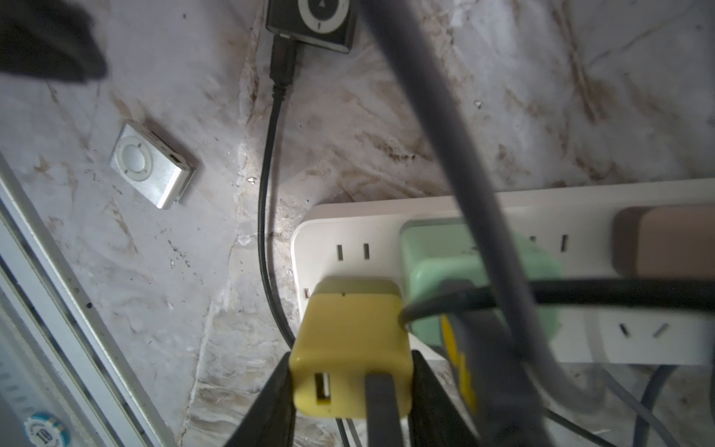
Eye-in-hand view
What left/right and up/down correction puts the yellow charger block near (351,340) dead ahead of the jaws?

left 0.1 centimetres; up 2.0 centimetres

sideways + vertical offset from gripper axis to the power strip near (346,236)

left 0.3 centimetres; up 3.2 centimetres

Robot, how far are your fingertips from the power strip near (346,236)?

4.8 centimetres

